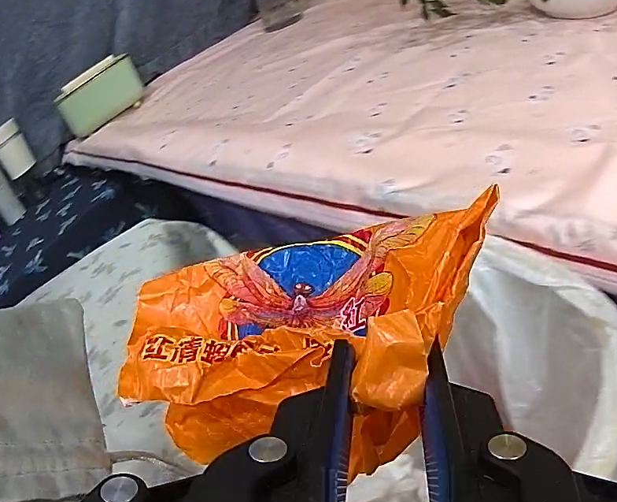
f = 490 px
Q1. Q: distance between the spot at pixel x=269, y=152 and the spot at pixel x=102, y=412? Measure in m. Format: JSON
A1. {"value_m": 0.280}

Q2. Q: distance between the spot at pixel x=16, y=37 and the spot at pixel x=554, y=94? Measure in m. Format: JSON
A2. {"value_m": 1.114}

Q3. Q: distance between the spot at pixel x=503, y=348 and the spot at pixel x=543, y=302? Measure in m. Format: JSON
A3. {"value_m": 0.044}

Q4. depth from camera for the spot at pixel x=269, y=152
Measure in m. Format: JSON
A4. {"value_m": 0.465}

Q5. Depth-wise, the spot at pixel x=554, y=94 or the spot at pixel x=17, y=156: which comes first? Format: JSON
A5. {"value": "spot at pixel x=554, y=94"}

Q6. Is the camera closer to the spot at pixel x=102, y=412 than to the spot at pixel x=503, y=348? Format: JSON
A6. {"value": false}

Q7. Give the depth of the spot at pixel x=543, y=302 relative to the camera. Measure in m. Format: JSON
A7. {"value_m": 0.259}

